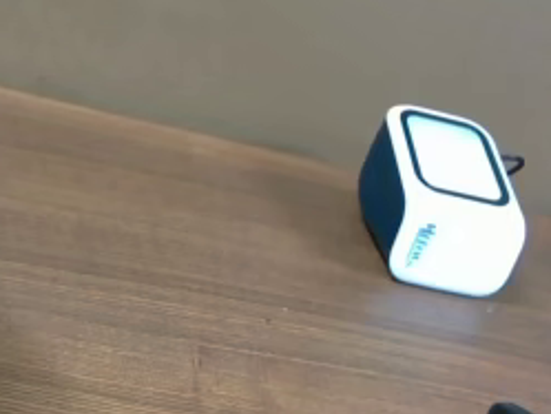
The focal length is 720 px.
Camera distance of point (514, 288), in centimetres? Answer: approx. 58.3 cm
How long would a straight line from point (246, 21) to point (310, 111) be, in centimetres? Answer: approx. 10.5 cm
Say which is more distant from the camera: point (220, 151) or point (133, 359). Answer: point (220, 151)
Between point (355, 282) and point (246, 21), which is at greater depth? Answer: point (246, 21)
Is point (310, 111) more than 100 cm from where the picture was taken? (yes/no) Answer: no
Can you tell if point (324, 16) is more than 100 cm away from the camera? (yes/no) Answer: no
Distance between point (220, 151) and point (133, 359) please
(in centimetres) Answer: approx. 28.3 cm
